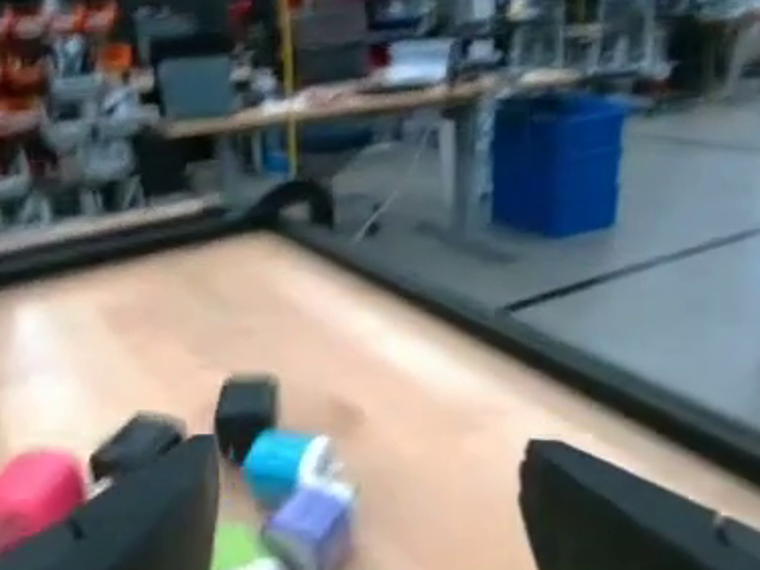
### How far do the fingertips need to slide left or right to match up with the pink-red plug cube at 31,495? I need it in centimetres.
left 12.9 centimetres

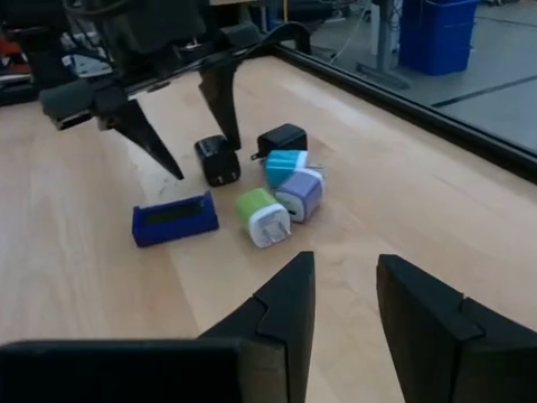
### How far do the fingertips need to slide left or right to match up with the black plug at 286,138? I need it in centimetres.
left 3.3 centimetres

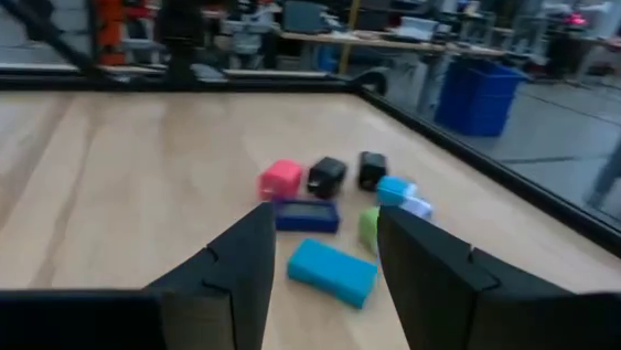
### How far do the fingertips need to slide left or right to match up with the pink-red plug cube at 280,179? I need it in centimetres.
left 2.1 centimetres

